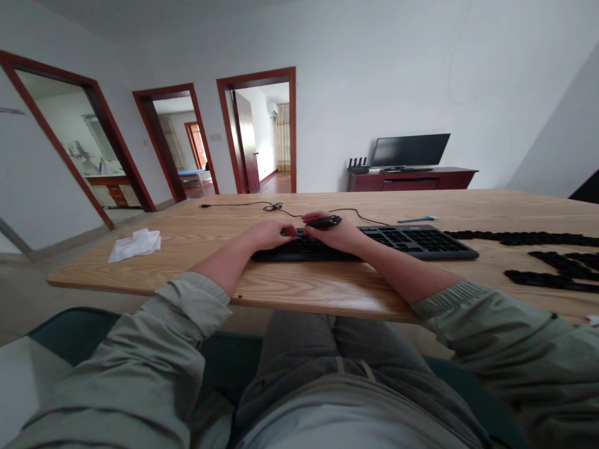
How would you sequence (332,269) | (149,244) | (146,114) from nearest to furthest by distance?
1. (332,269)
2. (149,244)
3. (146,114)

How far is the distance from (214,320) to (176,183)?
10.797 ft

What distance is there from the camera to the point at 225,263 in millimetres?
294

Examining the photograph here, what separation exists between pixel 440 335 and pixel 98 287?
20.15 inches

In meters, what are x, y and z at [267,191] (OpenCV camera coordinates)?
(-0.765, -1.034, 4.449)

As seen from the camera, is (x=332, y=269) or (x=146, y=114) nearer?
(x=332, y=269)

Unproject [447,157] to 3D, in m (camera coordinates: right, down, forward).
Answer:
(1.582, -0.976, 2.435)

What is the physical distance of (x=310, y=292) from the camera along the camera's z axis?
0.317m

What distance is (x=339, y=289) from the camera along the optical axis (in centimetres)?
32.8

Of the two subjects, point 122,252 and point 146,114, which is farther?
point 146,114

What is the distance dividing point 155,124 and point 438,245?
11.513 feet

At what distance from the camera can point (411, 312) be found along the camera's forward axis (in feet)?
0.974

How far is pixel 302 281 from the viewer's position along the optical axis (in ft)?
1.107

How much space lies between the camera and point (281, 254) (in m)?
0.403

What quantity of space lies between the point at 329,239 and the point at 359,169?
7.840 feet

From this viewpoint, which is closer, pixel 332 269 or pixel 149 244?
pixel 332 269

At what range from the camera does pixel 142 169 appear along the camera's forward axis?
229.2cm

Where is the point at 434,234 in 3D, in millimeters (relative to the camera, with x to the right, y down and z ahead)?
(290, 29, 489)

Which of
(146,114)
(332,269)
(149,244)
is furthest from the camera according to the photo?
(146,114)

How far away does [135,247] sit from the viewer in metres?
0.408

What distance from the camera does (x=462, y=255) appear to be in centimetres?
42.5

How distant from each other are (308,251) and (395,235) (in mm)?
208

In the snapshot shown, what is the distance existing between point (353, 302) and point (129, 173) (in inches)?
121.73
